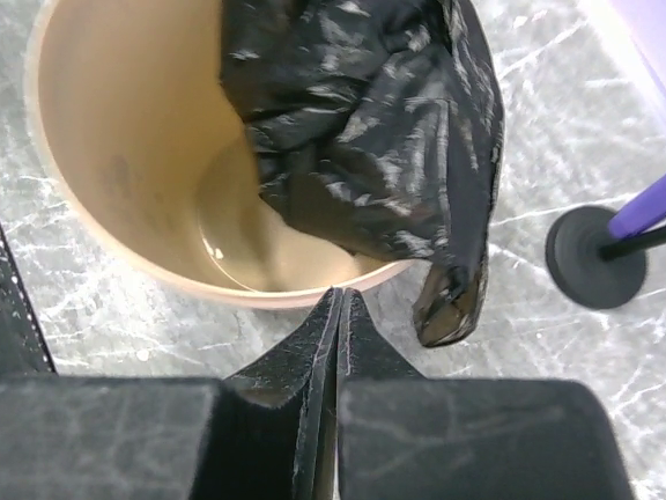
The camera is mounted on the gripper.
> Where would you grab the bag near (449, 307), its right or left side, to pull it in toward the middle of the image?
Left
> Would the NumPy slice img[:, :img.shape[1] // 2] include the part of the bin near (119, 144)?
Yes
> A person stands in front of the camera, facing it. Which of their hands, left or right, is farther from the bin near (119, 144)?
Left
